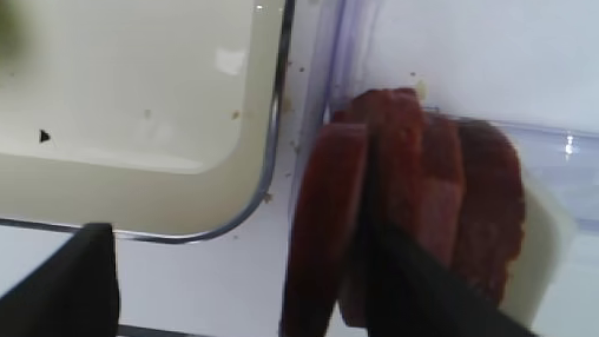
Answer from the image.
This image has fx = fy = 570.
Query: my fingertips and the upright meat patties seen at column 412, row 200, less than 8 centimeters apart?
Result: yes
